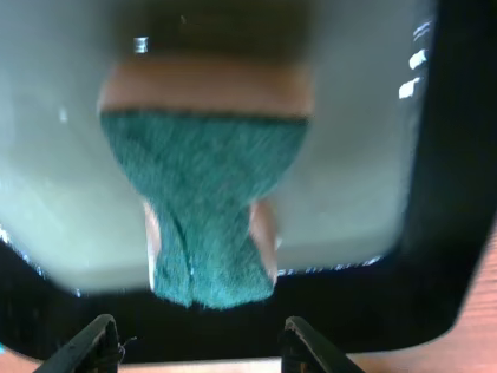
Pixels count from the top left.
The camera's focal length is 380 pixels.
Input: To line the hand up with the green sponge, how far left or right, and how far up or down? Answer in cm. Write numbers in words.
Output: Right by zero centimetres, up by four centimetres
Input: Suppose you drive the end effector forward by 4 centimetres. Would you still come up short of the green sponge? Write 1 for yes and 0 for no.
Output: 0
